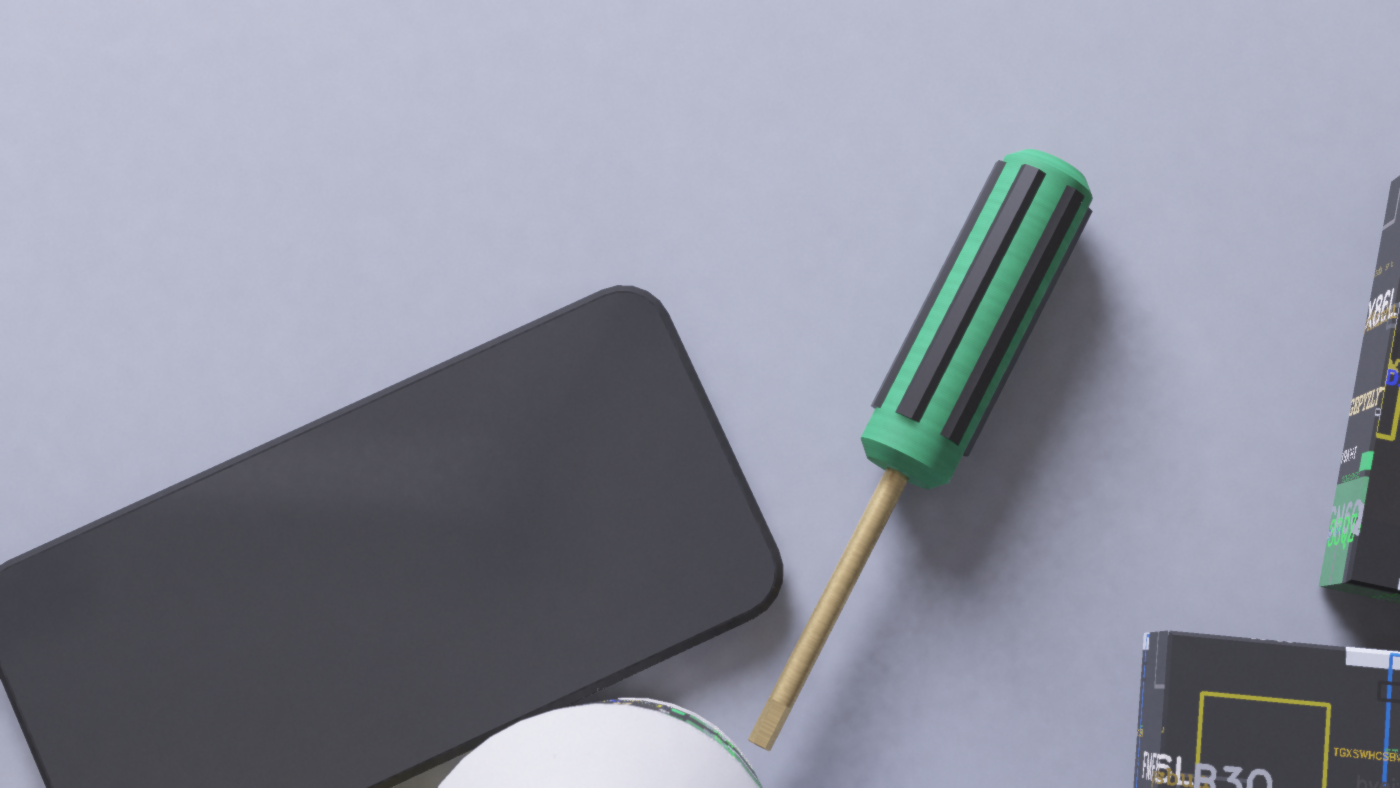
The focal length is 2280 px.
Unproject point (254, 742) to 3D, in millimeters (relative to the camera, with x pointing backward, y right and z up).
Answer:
(-476, -93, -73)

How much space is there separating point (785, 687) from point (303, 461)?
0.369ft

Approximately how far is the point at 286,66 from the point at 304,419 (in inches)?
3.09

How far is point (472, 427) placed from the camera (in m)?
0.484

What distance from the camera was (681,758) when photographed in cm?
33.5

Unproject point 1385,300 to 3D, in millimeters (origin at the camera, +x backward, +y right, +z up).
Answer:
(-480, 145, 20)

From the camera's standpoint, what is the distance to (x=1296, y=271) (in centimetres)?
49.5

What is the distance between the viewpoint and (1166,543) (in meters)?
0.488

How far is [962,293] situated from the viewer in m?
0.473

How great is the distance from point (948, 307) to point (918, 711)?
0.086 meters

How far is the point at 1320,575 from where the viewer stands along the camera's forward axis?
48.7cm

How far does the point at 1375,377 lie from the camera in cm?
47.5

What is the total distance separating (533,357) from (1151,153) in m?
0.142

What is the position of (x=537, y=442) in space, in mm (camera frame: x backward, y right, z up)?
(-483, -34, -10)

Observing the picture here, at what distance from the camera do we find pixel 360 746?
476 millimetres

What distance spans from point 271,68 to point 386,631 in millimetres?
127

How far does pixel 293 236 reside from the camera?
1.633 feet

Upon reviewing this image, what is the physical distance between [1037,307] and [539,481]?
112 mm
